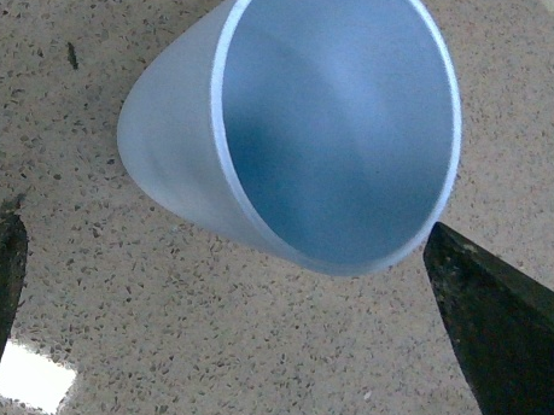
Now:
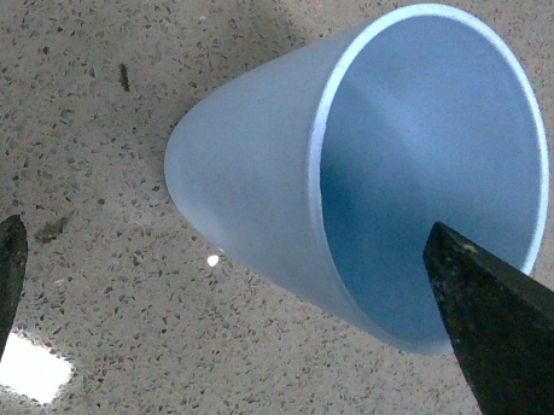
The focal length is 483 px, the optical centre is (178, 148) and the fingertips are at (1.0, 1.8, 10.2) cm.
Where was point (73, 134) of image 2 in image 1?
[24, 113]
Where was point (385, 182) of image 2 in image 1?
[324, 135]
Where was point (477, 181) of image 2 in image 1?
[401, 123]
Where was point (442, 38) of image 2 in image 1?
out of view
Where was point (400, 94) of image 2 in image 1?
[326, 47]
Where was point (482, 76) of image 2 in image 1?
[393, 20]
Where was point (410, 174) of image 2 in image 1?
[344, 124]
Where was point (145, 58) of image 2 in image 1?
[92, 37]
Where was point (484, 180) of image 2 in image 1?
[407, 121]
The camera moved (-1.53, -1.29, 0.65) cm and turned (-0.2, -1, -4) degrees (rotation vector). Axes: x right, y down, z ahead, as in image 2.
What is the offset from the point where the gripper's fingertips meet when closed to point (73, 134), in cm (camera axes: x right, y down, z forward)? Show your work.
Match in image 1: (24, 113)
Lens distortion: small
Corrected for the turn = (24, 113) rotated by (0.2, 1, 4) degrees = (36, 101)
Disparity in x = 36 - 73 = -37 px
Pixels from centre = 36 - 178 = -142 px
Depth = (focal length * move right - pixels from centre * move ahead) / disparity = (483 * (-1.53) - (-142) * 0.65) / (-37) = (-738.99 - (-92.3)) / (-37) = -646.69 / (-37) = 17.5 cm
Right of the camera = (x - centre x) * depth / focal length = (73 - 178) * 17.5 / 483 = -3.8 cm
Down from the camera = (y - centre y) * depth / focal length = (134 - 148) * 17.5 / 483 = -0.5 cm
From the fingertips = (right, down, depth) - fingertips = (-3.8, -0.5, 17.5) - (1.0, 1.8, 10.2) = (-4.8, -2.3, 7.3) cm
If I closed now, would that point be between the fingertips? no
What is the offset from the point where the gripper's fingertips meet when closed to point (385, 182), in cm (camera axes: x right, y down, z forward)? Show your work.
Match in image 1: (324, 135)
Lens distortion: small
Corrected for the turn = (324, 135) rotated by (0.2, 1, 4) degrees = (334, 144)
Disparity in x = 334 - 385 = -51 px
Pixels from centre = 334 - 178 = 156 px
Depth = (focal length * move right - pixels from centre * move ahead) / disparity = (483 * (-1.53) - 156 * 0.65) / (-51) = (-738.99 - 101.4) / (-51) = -840.39 / (-51) = 16.5 cm
Right of the camera = (x - centre x) * depth / focal length = (385 - 178) * 16.5 / 483 = 7.1 cm
Down from the camera = (y - centre y) * depth / focal length = (182 - 148) * 16.5 / 483 = 1.2 cm
From the fingertips = (right, down, depth) - fingertips = (7.1, 1.2, 16.5) - (1.0, 1.8, 10.2) = (6.1, -0.6, 6.3) cm
If I closed now, would that point be between the fingertips? no
